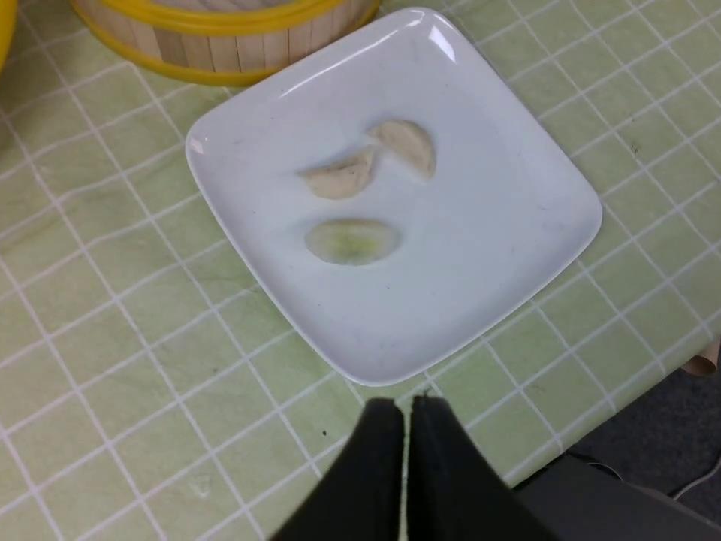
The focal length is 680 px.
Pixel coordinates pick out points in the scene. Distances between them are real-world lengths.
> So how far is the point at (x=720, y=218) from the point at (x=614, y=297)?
about 11.5 centimeters
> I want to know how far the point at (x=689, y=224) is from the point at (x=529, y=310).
about 15.0 centimeters
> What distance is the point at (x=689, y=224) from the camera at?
about 51.1 centimeters
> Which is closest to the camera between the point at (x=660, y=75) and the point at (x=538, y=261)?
the point at (x=538, y=261)
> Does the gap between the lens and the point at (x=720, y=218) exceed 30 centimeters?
yes
